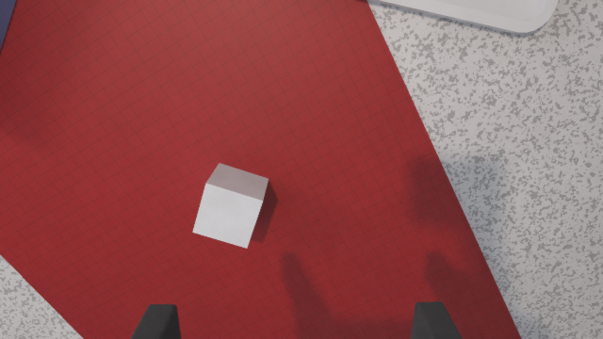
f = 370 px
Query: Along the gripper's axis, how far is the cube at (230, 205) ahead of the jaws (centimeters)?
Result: 12.7 centimeters
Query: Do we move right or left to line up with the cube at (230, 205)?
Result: Left
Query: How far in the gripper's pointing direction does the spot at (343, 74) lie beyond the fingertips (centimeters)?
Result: 16.3 centimeters
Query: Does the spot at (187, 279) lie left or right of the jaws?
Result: Left
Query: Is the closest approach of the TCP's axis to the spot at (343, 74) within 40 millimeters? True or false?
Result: False
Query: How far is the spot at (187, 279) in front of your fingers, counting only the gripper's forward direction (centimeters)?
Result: 16.9 centimeters
